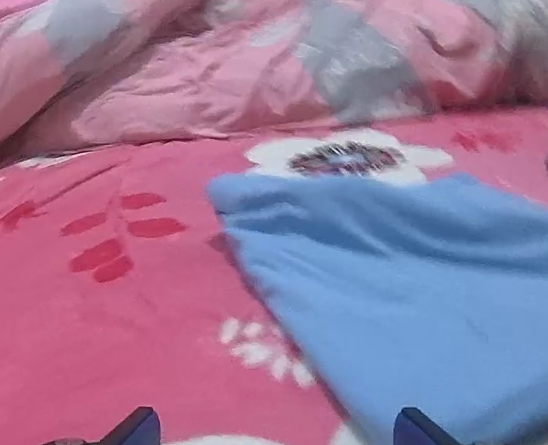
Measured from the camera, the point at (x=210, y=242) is 40.6 centimeters away.
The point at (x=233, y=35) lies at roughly 89.6 centimeters from the camera.
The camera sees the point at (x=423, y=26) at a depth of 77.5 centimeters.
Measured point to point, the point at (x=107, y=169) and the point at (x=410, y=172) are 36.6 centimeters apart.
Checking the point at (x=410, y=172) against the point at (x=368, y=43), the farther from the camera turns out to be the point at (x=368, y=43).
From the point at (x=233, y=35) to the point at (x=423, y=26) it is 32.3 centimeters.
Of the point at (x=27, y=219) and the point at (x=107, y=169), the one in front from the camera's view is the point at (x=27, y=219).
